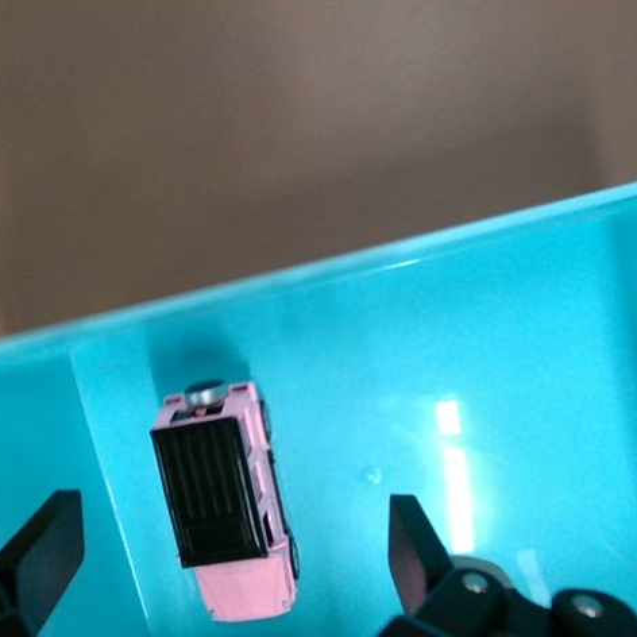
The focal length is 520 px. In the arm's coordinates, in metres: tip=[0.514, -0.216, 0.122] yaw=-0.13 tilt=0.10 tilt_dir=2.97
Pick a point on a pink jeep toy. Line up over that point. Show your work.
Pink jeep toy: pixel (224, 516)
Going straight down, the gripper lands at: (274, 401)
Error right in the image ≈ -0.017 m
Error up in the image ≈ -0.038 m
Image right, in the arm's axes = (cos(yaw), sin(yaw)) = (cos(-0.13), sin(-0.13)) = (0.992, -0.130)
Image up, in the arm's axes = (-sin(yaw), cos(yaw)) = (0.130, 0.992)
Move = error right × image right + error up × image up = -0.017 × (0.992, -0.130) + (-0.038) × (0.130, 0.992) = (-0.022, -0.035) m
Target = tip + move = (0.514, -0.216) + (-0.022, -0.035) = (0.492, -0.251) m
Length of the move = √((-0.022)² + (-0.035)²) = 0.041 m
Lined up before the move (within 0.02 m)? 0.041 ≥ 0.02, so no
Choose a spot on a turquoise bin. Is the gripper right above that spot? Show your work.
Turquoise bin: pixel (501, 327)
Going straight down, the gripper lands at: (274, 401)
Error right in the image ≈ 0.118 m
Error up in the image ≈ 0.040 m
Image right, in the arm's axes = (cos(yaw), sin(yaw)) = (cos(-0.13), sin(-0.13)) = (0.992, -0.130)
Image up, in the arm's axes = (-sin(yaw), cos(yaw)) = (0.130, 0.992)
Move = error right × image right + error up × image up = 0.118 × (0.992, -0.130) + 0.040 × (0.130, 0.992) = (0.122, 0.024) m
Target = tip + move = (0.514, -0.216) + (0.122, 0.024) = (0.636, -0.192) m
Length of the move = √(0.122² + 0.024²) = 0.124 m
Lined up (within 0.02 m)? 0.124 ≥ 0.02, so no
